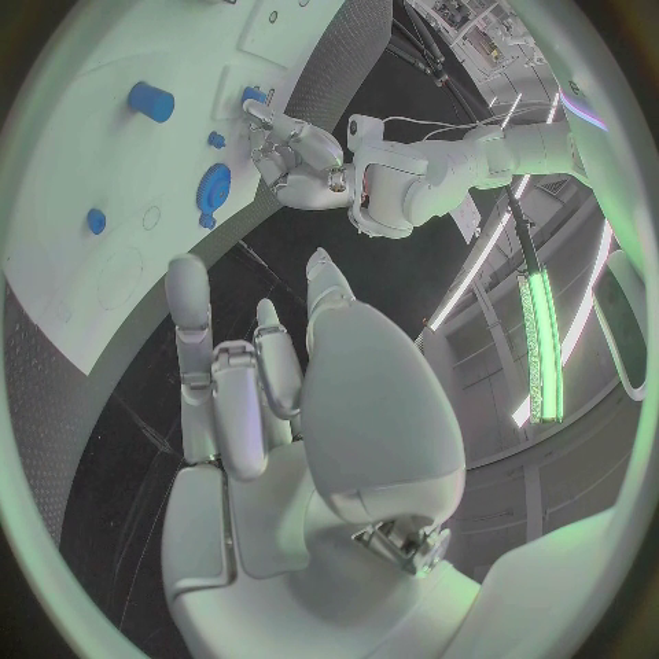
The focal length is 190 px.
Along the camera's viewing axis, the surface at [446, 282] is 107 cm out.
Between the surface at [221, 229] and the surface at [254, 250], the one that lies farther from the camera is the surface at [254, 250].
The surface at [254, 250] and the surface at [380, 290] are 79 cm apart.
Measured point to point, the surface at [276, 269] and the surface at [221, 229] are 76 cm apart.
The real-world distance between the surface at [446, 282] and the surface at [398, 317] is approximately 40 cm.
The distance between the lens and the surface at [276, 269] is 107 cm.
